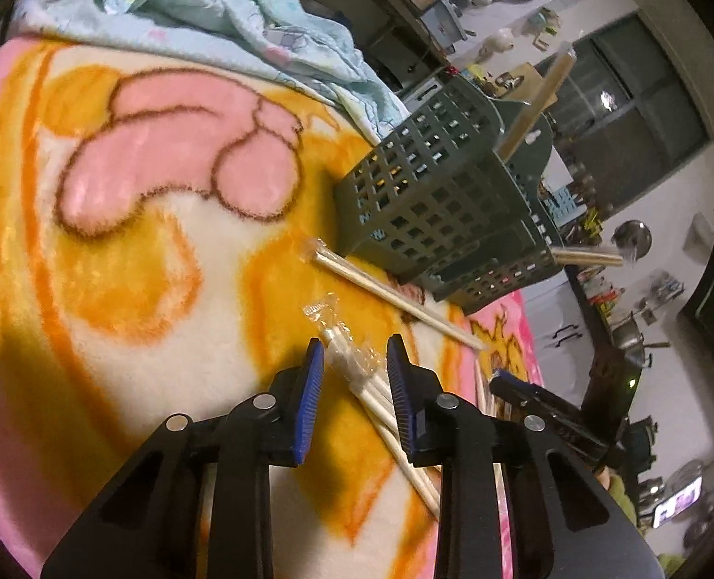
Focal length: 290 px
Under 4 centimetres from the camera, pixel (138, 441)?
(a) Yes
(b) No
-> (b)
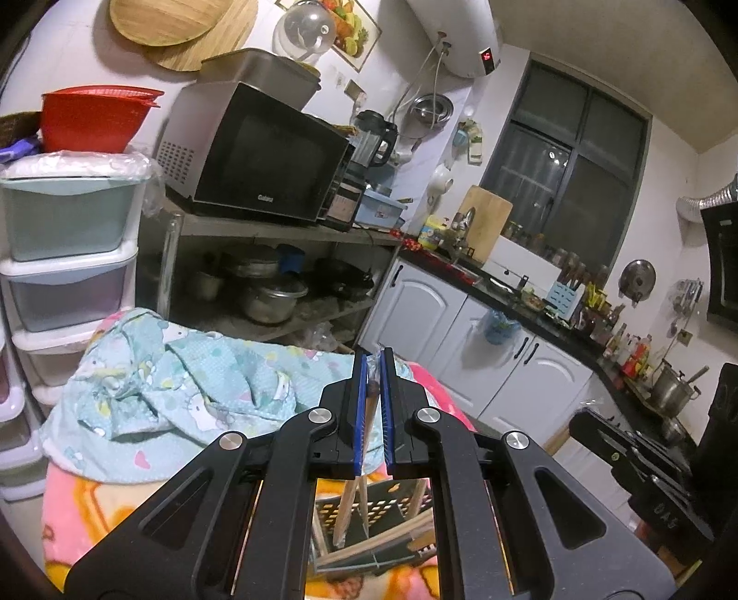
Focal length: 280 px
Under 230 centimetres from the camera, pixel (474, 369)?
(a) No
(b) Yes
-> (b)
